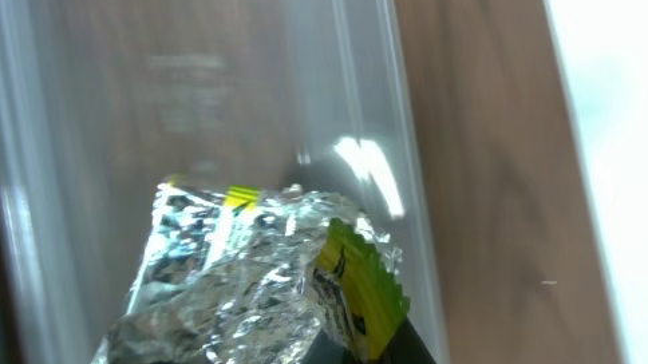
Prompt: Compute the depth of the point at column 600, row 84 in camera coordinates. (Unit: inches) No need to be exact. Don't use digits.
Response: thirteen inches

Prompt: Which is closer to the camera if you compare the point at column 321, row 353 and the point at column 603, row 109?
Response: the point at column 321, row 353

Prompt: Assess if the point at column 514, row 209 is at a larger distance from the camera than the point at column 383, row 44. (Y/N)
Response: Y

Prompt: how far away is the point at column 375, row 27 from the camera in this shot
(Unit: inches) No need to be exact. Don't use digits.
Response: eleven inches

Prompt: Measure the point at column 383, row 44 to the point at column 22, row 214, straight line. (Unit: inches) No need to be exact. Don't use digits.
Response: nine inches

